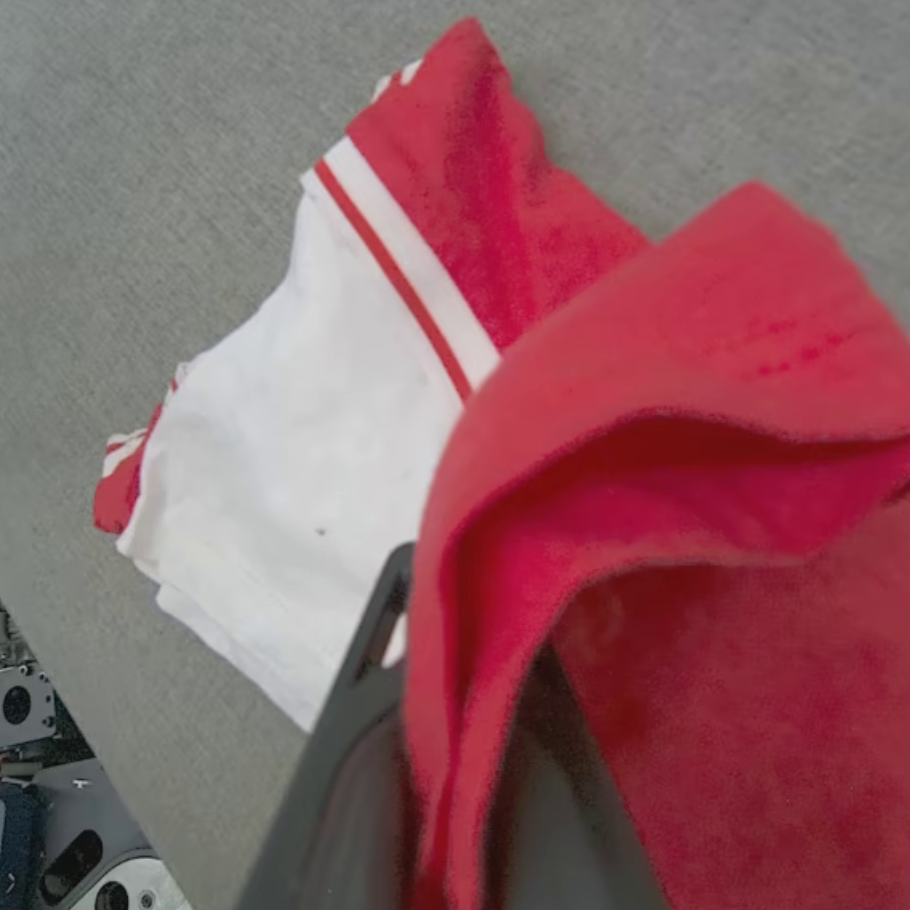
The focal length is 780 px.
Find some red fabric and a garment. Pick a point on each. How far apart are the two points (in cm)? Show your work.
Red fabric: at (859, 668), depth ≈ 14.8 cm
Garment: at (260, 497), depth ≈ 21.1 cm
Difference across the image ≈ 13.3 cm
Depth difference = 21.1 - 14.8 = 6.3 cm
Total distance = √(difference across the image² + depth difference²) = √(13.3² + 6.3²) = 14.7 cm
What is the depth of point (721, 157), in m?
0.197
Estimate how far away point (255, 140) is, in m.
0.256
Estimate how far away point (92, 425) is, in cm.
26.9
